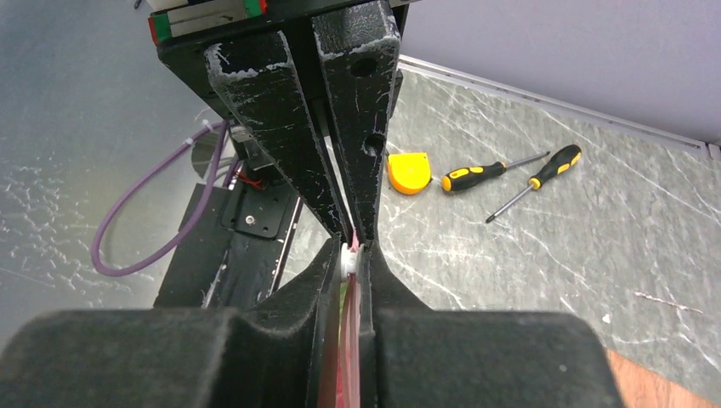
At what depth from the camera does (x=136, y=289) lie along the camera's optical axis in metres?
0.408

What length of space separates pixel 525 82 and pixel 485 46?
0.110 metres

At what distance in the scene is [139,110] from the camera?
0.488 m

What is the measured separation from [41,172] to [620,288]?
769mm

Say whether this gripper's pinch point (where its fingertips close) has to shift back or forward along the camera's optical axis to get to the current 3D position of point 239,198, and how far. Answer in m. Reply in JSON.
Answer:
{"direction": "forward", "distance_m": 0.309}

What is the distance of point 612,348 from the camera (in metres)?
0.480

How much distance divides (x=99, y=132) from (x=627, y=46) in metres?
0.758

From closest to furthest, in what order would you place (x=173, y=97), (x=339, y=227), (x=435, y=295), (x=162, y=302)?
(x=339, y=227) → (x=162, y=302) → (x=435, y=295) → (x=173, y=97)

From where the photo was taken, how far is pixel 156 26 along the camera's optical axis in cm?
9.2

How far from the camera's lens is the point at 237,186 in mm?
464

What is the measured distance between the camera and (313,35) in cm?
9.8

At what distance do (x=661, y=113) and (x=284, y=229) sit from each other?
2.283 ft

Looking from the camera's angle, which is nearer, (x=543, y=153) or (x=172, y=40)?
(x=172, y=40)

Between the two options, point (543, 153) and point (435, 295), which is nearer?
point (435, 295)

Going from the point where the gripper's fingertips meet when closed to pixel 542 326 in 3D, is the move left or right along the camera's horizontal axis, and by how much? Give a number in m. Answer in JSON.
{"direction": "right", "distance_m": 0.022}

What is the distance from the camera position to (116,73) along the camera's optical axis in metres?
0.503

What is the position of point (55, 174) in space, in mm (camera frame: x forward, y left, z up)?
(440, 375, 33)

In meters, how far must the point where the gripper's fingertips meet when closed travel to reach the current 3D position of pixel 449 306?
0.353

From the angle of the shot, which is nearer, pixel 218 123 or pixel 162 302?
pixel 162 302

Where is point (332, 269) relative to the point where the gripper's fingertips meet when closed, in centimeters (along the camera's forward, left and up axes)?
(-4.0, 0.4, -0.1)

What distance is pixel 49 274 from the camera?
1.309 feet

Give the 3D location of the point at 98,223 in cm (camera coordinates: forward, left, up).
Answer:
(42.7, 31.5, -2.4)

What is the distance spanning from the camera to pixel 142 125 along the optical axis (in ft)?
1.577

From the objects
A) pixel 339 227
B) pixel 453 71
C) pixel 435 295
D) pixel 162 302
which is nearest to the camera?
pixel 339 227

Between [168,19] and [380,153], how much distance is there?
0.237 feet

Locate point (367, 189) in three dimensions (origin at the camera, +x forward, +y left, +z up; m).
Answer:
(0.139, 0.000, 0.005)

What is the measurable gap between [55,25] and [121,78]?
0.130 metres
